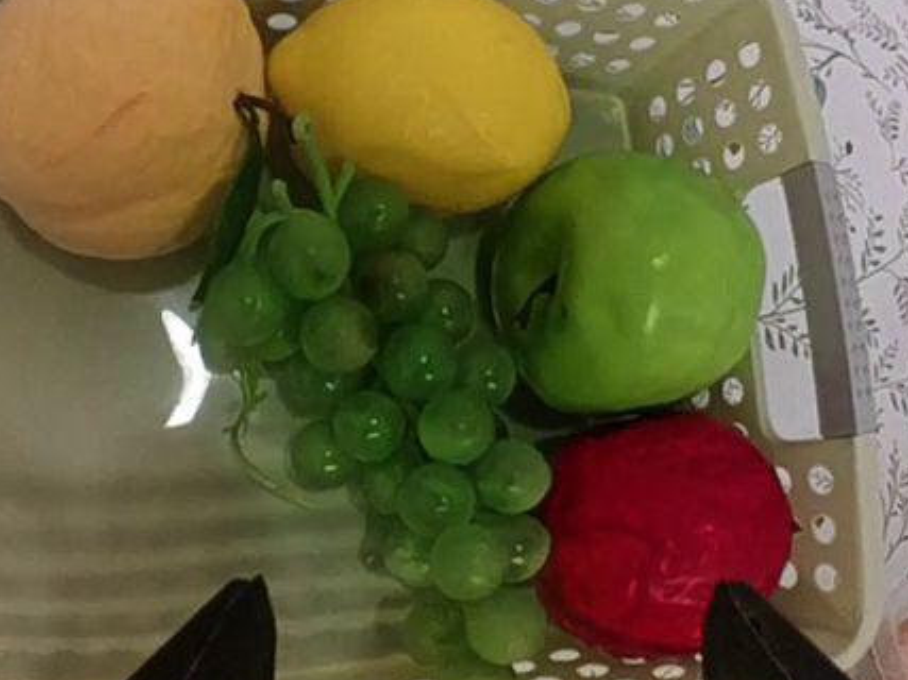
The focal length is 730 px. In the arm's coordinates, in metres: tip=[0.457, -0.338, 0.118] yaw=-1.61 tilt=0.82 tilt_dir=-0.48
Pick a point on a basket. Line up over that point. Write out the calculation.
Basket: at (9, 553)
Where the gripper would land: (329, 533)
Gap right in the picture ≈ -0.092 m
Gap up in the picture ≈ -0.011 m
Picture right, in the arm's axes = (cos(yaw), sin(yaw)) = (cos(-1.61), sin(-1.61)) = (-0.039, -0.999)
Picture up, in the arm's axes = (-sin(yaw), cos(yaw)) = (0.999, -0.039)
Move = gap right · picture right + gap up · picture up = -0.092 · (-0.039, -0.999) + (-0.011) · (0.999, -0.039) = (-0.007, 0.092) m
Goal = tip + move = (0.457, -0.338) + (-0.007, 0.092) = (0.450, -0.246) m
Length of the move = √((-0.007)² + 0.092²) = 0.092 m
Lined up already (within 0.02 m)? 0.092 ≥ 0.02, so no
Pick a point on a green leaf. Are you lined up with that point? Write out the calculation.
Green leaf: at (241, 202)
Where the gripper would land: (329, 533)
Gap right in the picture ≈ -0.033 m
Gap up in the picture ≈ 0.079 m
Picture right, in the arm's axes = (cos(yaw), sin(yaw)) = (cos(-1.61), sin(-1.61)) = (-0.039, -0.999)
Picture up, in the arm's axes = (-sin(yaw), cos(yaw)) = (0.999, -0.039)
Move = gap right · picture right + gap up · picture up = -0.033 · (-0.039, -0.999) + 0.079 · (0.999, -0.039) = (0.080, 0.030) m
Goal = tip + move = (0.457, -0.338) + (0.080, 0.030) = (0.537, -0.308) m
Length of the move = √(0.080² + 0.030²) = 0.085 m
Lined up (within 0.02 m)? 0.085 ≥ 0.02, so no
